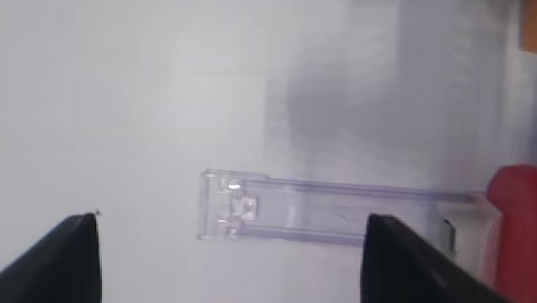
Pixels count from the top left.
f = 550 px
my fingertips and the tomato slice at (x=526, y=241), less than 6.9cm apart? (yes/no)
No.

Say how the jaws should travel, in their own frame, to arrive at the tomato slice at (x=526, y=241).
Right by 12.1cm, then down by 6.3cm, then forward by 8.7cm.

